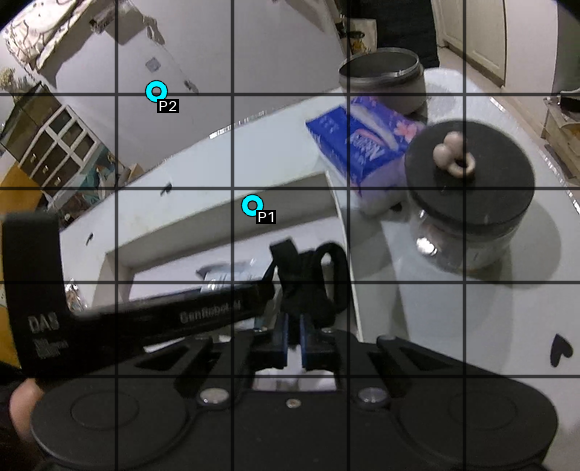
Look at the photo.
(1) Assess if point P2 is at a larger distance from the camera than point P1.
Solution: yes
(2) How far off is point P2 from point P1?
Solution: approximately 1005 millimetres
